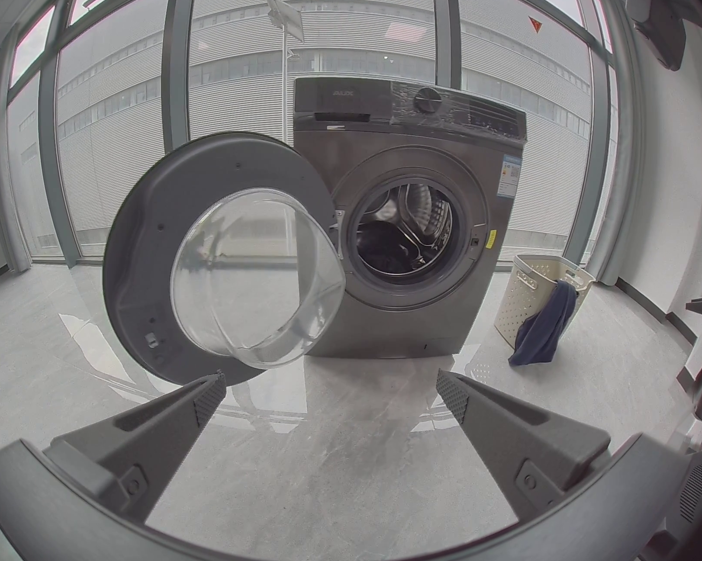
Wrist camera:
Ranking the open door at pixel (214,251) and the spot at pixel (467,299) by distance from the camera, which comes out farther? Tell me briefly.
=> The spot at pixel (467,299), I'd say.
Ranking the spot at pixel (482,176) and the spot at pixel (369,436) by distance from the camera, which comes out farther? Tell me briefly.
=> The spot at pixel (369,436), I'd say.
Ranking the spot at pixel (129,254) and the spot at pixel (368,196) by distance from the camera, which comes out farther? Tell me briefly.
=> The spot at pixel (368,196), I'd say.
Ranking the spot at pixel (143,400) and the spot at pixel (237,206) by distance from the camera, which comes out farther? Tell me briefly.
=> The spot at pixel (143,400), I'd say.
